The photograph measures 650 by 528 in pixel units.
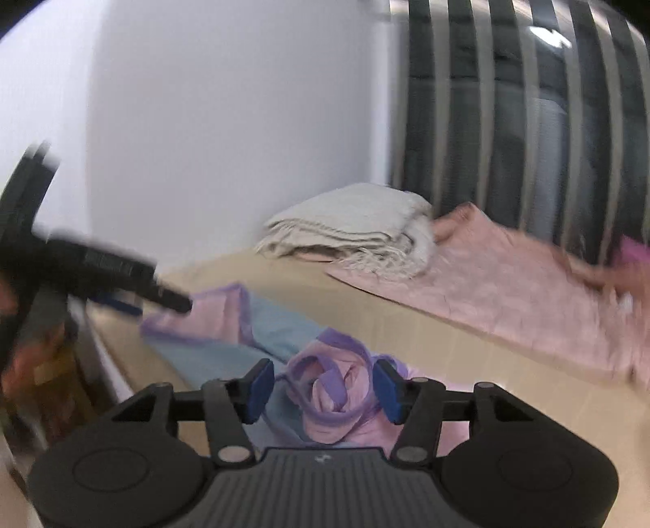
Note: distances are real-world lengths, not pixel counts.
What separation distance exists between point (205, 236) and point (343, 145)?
507 millimetres

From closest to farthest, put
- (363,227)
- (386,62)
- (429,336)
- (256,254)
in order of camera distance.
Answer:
(429,336), (363,227), (256,254), (386,62)

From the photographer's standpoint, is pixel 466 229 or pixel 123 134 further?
pixel 466 229

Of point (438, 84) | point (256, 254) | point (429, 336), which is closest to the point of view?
point (429, 336)

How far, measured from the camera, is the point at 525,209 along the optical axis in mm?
663

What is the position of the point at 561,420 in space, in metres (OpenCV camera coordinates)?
(0.207, 0.110, 0.186)

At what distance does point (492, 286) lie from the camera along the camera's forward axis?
452 mm

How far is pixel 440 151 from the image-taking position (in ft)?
2.470

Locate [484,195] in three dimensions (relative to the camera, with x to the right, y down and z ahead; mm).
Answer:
(444, -275, 723)

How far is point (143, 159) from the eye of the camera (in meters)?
0.404

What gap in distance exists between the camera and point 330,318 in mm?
365

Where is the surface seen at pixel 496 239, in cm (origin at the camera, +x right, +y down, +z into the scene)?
(46.3, -14.8, 71.1)

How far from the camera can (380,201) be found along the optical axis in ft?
1.927

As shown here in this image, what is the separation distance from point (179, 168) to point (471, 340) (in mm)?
533

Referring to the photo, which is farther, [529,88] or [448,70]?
[448,70]

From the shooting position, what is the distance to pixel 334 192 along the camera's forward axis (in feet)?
2.196

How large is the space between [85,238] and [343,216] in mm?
461

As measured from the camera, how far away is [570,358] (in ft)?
0.842

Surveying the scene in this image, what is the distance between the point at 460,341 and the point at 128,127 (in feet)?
1.884

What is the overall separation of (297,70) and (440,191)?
0.521 metres

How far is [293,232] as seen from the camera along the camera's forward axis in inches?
22.54

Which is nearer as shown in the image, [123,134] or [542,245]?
[123,134]

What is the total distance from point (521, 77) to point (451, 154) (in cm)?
35.6
